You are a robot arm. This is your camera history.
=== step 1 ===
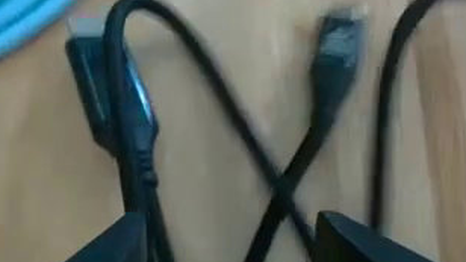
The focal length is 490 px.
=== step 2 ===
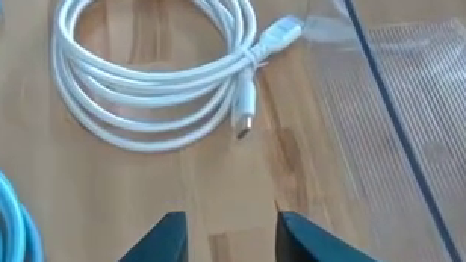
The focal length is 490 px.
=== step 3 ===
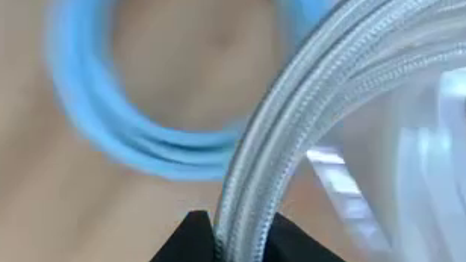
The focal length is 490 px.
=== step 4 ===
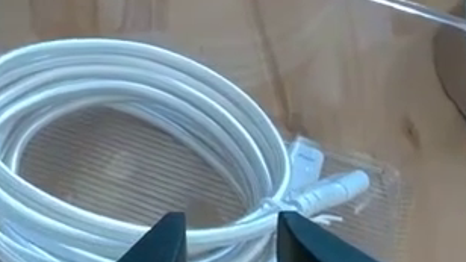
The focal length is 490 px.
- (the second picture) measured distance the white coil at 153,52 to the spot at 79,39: 0.05 m
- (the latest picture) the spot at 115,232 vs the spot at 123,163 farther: The spot at 123,163
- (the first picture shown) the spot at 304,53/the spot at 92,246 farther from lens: The spot at 304,53
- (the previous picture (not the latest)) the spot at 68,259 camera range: 0.24 m
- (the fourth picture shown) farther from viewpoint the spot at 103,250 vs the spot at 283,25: The spot at 283,25
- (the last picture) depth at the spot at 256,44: 0.31 m
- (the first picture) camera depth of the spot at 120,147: 0.13 m
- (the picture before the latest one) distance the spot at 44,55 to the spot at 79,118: 0.04 m
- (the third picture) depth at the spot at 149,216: 0.25 m
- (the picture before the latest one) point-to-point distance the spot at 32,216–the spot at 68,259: 0.03 m
